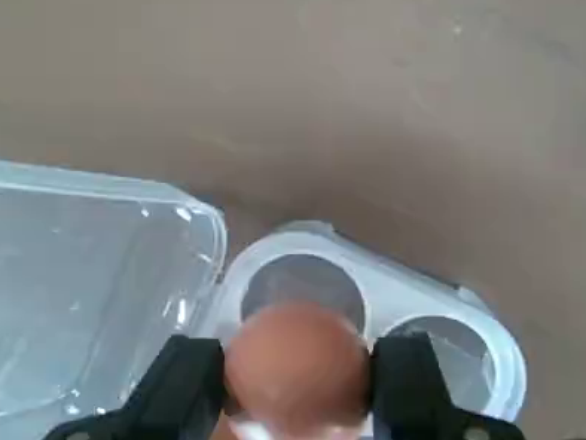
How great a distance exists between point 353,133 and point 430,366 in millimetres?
104

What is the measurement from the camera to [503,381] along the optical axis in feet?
0.601

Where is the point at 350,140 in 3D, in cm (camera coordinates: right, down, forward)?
(2.1, -2.9, 20.7)

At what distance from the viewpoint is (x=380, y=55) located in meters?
0.200

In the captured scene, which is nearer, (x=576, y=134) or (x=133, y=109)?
(x=576, y=134)

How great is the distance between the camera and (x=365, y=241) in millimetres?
213

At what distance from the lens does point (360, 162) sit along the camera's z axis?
20.8 centimetres

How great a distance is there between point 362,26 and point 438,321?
109 millimetres

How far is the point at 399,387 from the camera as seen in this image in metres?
0.117

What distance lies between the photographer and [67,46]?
0.215 m

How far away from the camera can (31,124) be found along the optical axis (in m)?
0.222

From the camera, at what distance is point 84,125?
0.219m

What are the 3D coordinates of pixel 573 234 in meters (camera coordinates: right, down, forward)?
(0.102, 0.005, 0.202)

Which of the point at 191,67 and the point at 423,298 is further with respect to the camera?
the point at 191,67

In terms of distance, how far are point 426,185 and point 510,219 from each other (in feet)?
0.109

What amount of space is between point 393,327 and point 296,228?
1.94 inches
